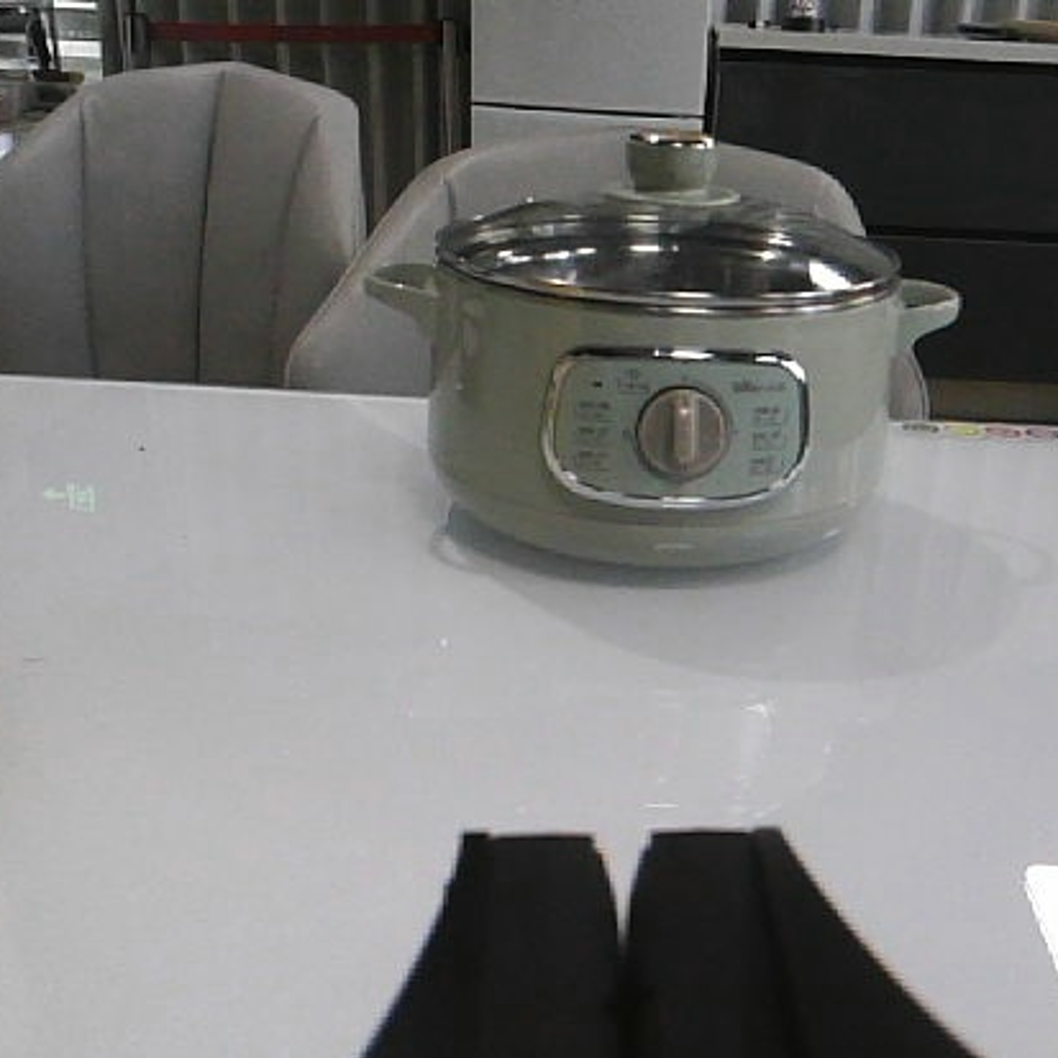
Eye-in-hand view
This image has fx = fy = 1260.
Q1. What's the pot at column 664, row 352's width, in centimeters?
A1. 25.3

